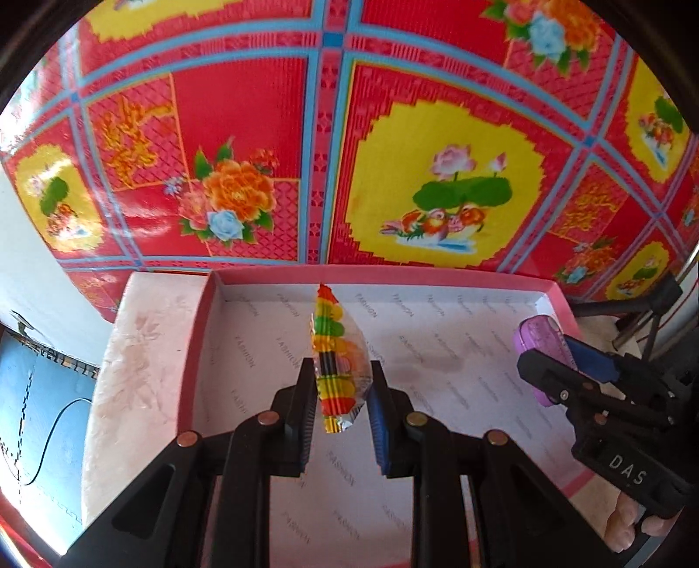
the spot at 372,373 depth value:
4 inches
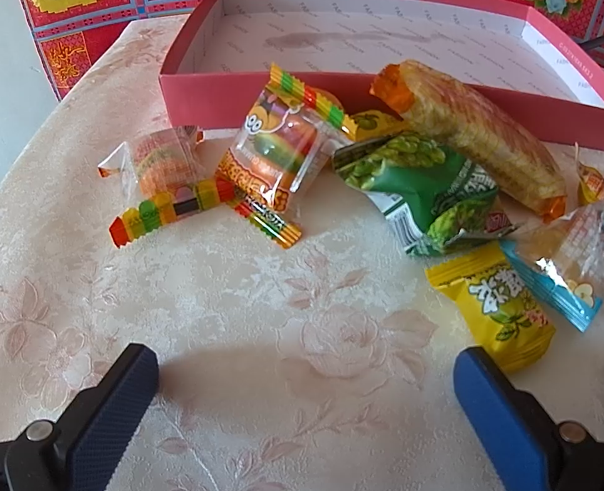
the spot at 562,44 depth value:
9 inches
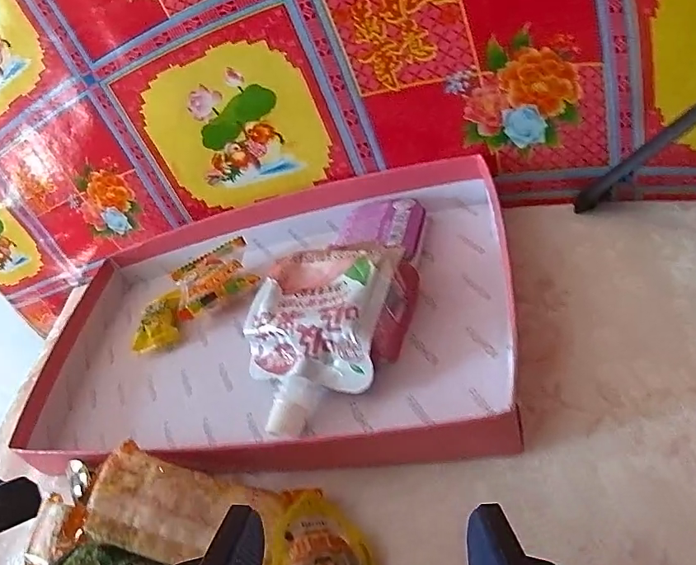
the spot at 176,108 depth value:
11 inches
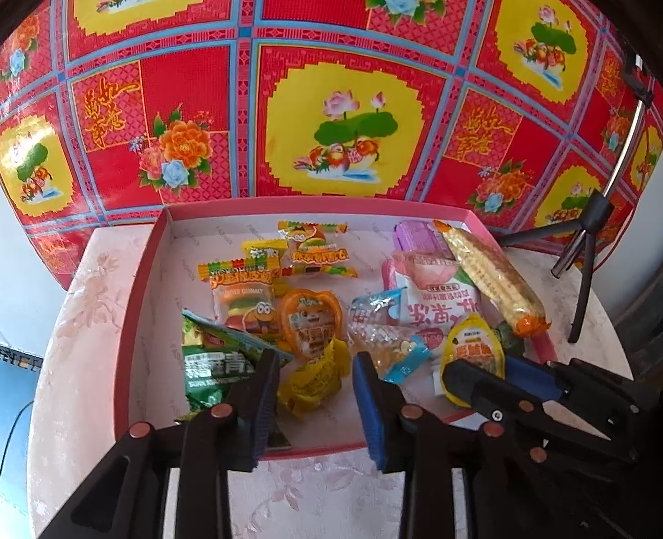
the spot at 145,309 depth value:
5 inches
